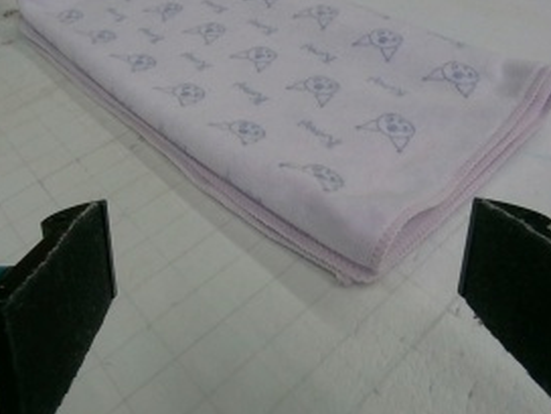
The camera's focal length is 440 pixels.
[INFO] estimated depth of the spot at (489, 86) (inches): 10.0
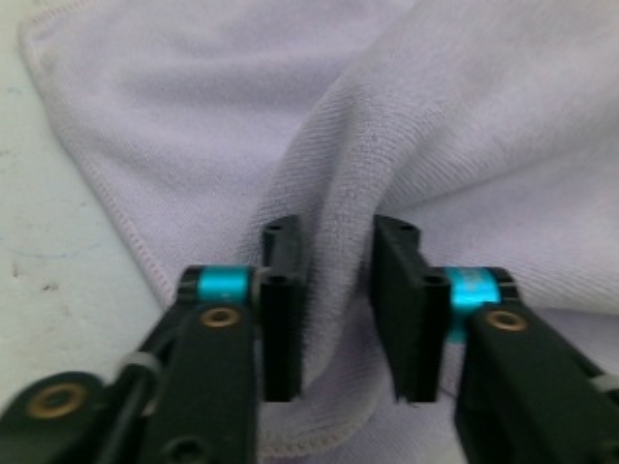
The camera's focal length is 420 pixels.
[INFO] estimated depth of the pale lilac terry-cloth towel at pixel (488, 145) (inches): 4.5
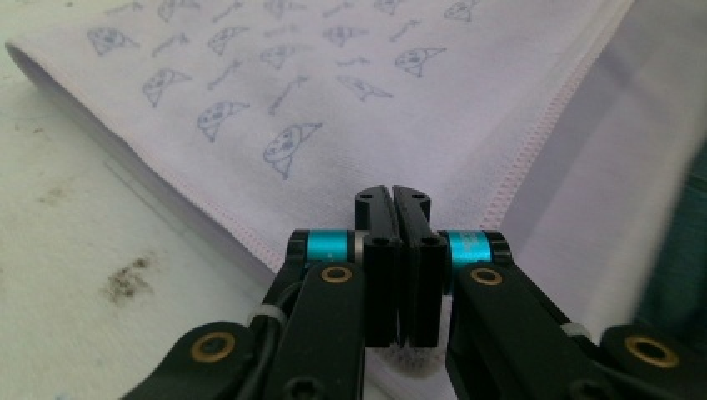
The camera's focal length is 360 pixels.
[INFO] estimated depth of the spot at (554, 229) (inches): 6.8
